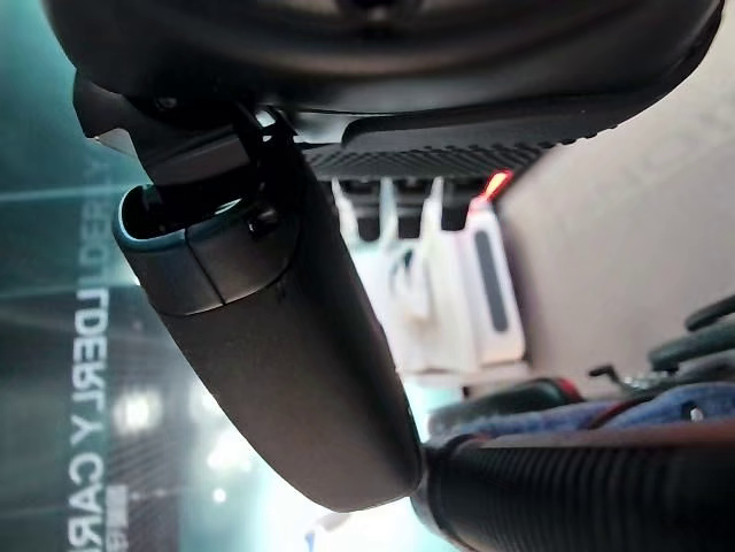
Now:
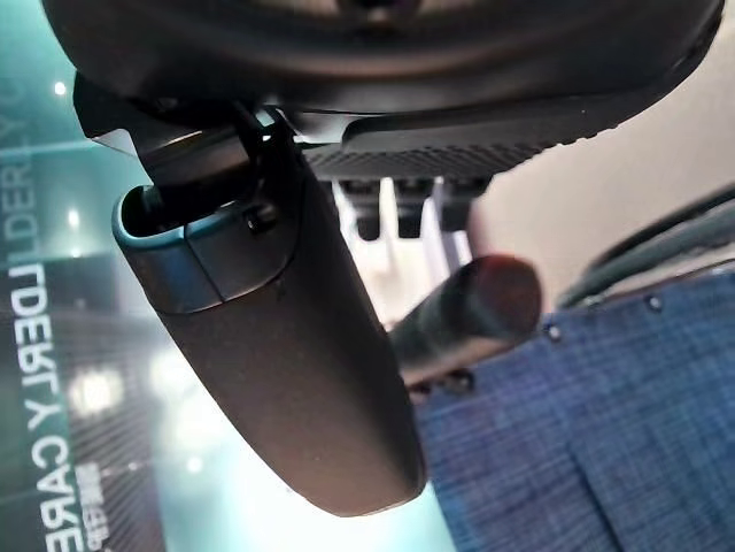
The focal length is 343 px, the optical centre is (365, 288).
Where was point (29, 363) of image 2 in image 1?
[81, 380]
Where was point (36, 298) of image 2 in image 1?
[97, 319]
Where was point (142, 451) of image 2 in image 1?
[172, 476]
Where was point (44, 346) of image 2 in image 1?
[97, 365]
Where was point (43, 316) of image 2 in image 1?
[101, 337]
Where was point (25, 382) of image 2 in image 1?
[75, 398]
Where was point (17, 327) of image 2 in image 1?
[76, 345]
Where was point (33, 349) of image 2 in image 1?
[88, 367]
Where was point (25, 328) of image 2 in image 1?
[83, 346]
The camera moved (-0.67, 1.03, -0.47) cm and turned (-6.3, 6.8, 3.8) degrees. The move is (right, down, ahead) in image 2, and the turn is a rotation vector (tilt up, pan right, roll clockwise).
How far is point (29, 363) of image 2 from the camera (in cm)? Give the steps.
Same point in image 1: (81, 380)
Lens distortion: small
Corrected for the turn = (81, 380) rotated by (6.3, -6.8, -3.8) degrees = (21, 370)
Disparity in x = 21 - 29 = -8 px, too small to triangulate
Depth by eye ≈ 65.2 cm
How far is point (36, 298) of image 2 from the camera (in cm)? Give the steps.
Same point in image 1: (97, 319)
Lens distortion: small
Corrected for the turn = (97, 319) rotated by (6.3, -6.8, -3.8) degrees = (29, 303)
Disparity in x = 29 - 36 = -7 px, too small to triangulate
Depth by eye ≈ 66.9 cm
